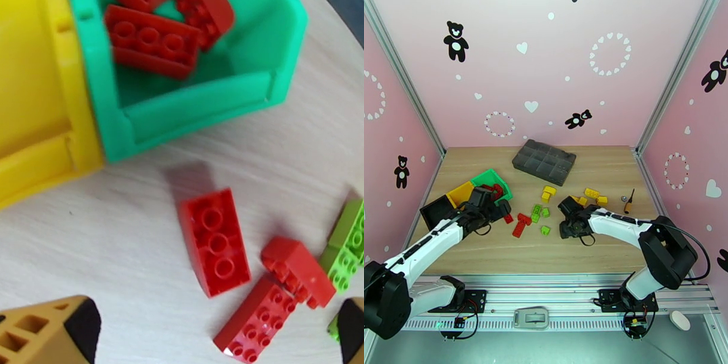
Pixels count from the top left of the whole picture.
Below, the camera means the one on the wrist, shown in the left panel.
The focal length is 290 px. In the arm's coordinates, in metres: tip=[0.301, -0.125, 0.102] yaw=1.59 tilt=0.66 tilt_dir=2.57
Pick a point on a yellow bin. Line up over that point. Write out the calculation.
Yellow bin: at (4, 101)
Where the gripper would land: (160, 258)
Error right in the image: about -0.110 m
Error up in the image: about 0.097 m
Image right, in the arm's axes = (cos(yaw), sin(yaw)) = (cos(1.59), sin(1.59)) = (-0.019, 1.000)
Image up, in the arm's axes = (-sin(yaw), cos(yaw)) = (-1.000, -0.019)
Move = error right * image right + error up * image up = -0.110 * (-0.019, 1.000) + 0.097 * (-1.000, -0.019) = (-0.095, -0.112) m
Goal = tip + move = (0.301, -0.125) + (-0.095, -0.112) = (0.206, -0.237) m
Distance to move = sqrt((-0.095)^2 + (-0.112)^2) = 0.147 m
Lined up to begin with (within 0.02 m)? 0.147 >= 0.02, so no
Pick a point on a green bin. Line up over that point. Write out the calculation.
Green bin: at (214, 101)
Where the gripper would land: (160, 258)
Error right in the image: about 0.020 m
Error up in the image: about 0.093 m
Image right, in the arm's axes = (cos(yaw), sin(yaw)) = (cos(1.59), sin(1.59)) = (-0.019, 1.000)
Image up, in the arm's axes = (-sin(yaw), cos(yaw)) = (-1.000, -0.019)
Move = error right * image right + error up * image up = 0.020 * (-0.019, 1.000) + 0.093 * (-1.000, -0.019) = (-0.093, 0.018) m
Goal = tip + move = (0.301, -0.125) + (-0.093, 0.018) = (0.208, -0.107) m
Distance to move = sqrt((-0.093)^2 + 0.018^2) = 0.095 m
Lined up to begin with (within 0.02 m)? 0.095 >= 0.02, so no
